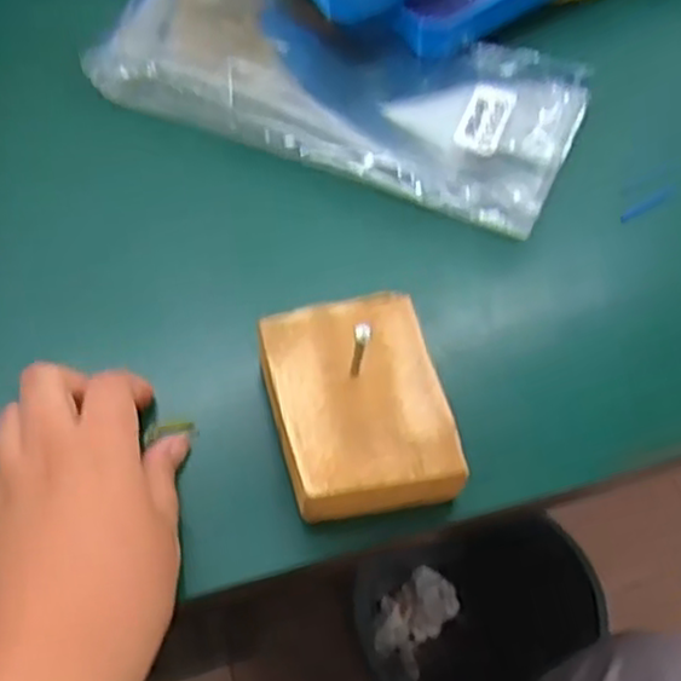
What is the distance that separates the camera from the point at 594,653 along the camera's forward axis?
1.909ft

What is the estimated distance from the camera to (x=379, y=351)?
359mm

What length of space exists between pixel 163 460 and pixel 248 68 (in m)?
0.217

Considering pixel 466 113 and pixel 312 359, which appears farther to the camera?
pixel 466 113

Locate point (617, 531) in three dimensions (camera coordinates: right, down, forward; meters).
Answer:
(0.348, 0.242, 1.086)

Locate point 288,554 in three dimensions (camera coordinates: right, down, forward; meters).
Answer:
(-0.022, 0.093, 0.359)

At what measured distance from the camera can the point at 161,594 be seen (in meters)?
0.297

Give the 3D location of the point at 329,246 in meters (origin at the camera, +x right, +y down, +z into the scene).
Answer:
(-0.006, -0.050, 0.459)

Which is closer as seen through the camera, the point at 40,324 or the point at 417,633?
the point at 40,324

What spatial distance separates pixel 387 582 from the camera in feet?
3.197

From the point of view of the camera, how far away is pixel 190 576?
0.351 m

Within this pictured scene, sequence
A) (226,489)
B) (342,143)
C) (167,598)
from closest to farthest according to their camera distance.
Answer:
1. (167,598)
2. (226,489)
3. (342,143)

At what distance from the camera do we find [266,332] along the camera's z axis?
362mm

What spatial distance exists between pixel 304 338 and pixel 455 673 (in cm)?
73.5

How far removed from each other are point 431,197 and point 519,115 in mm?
74

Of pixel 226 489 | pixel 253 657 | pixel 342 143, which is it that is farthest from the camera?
pixel 253 657

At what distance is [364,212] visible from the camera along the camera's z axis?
0.463 meters

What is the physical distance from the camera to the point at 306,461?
334 mm

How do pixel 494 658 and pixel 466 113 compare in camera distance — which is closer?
pixel 466 113

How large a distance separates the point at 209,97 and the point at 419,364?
0.629 feet

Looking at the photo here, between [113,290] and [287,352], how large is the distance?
0.125 meters

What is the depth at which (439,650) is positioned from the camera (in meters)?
0.979

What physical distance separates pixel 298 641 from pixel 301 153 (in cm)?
65.5
